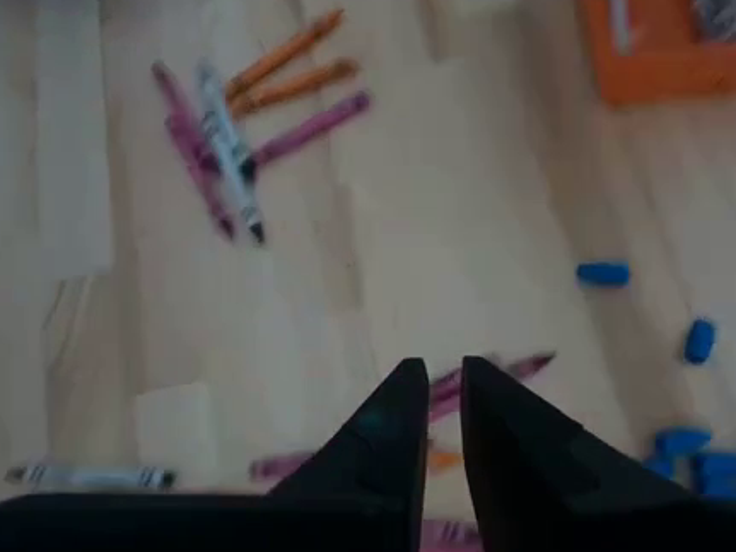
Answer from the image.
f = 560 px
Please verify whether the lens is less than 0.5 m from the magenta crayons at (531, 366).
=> Yes
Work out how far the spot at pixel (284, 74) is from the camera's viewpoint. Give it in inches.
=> Along the camera's viewing axis, the spot at pixel (284, 74) is 13.8 in out.
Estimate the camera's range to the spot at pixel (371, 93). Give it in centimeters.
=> Seen from the camera, the spot at pixel (371, 93) lies at a depth of 33.7 cm.
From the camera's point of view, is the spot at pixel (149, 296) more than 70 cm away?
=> No
